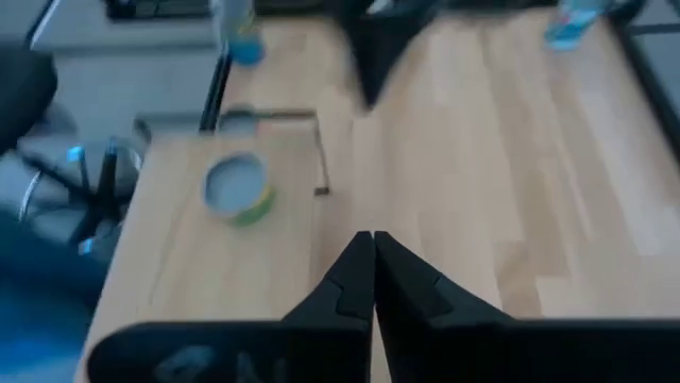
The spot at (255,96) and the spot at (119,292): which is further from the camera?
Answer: the spot at (255,96)
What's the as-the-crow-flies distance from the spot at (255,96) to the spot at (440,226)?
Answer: 39 centimetres
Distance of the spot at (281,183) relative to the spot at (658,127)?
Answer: 59 centimetres
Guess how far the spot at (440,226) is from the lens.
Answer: 49 centimetres
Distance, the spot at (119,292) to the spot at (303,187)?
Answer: 20 centimetres
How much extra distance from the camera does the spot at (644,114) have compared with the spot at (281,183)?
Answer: 18 centimetres
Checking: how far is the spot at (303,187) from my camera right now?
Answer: 36 centimetres
